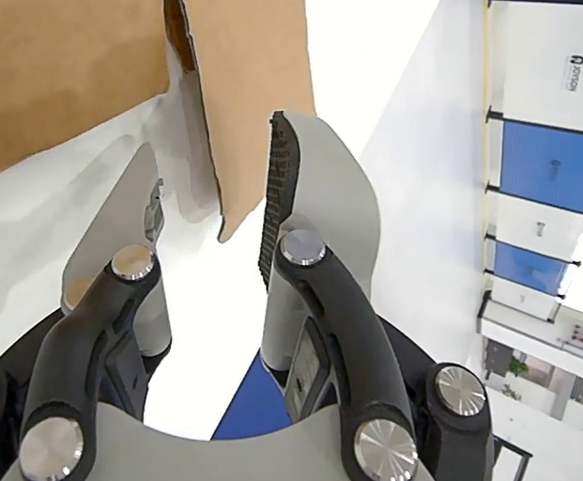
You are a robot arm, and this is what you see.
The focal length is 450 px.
How do the surface at column 548, row 425 and the surface at column 540, row 44 compare, which is closer to the camera? Answer in JSON. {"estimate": "surface at column 540, row 44"}
Range to the surface at column 248, row 234, in metres? Answer in JSON. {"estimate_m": 0.197}
Which one's further back, the surface at column 219, row 361 or the surface at column 104, row 182? Answer in JSON. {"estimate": "surface at column 219, row 361"}
I'm wondering how far the surface at column 248, row 234 is from the surface at column 104, row 182. (in metres) Answer in JSON. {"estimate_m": 0.079}
Depth estimate for the surface at column 545, row 403, please. (in metres) Answer in JSON. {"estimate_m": 6.492}
Let me know the depth of the surface at column 100, row 100. (in metres) Answer in JSON. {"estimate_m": 0.110}
How far does the surface at column 219, row 361 sit from the surface at column 545, row 403, in metres? Answer in JSON. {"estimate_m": 7.344}
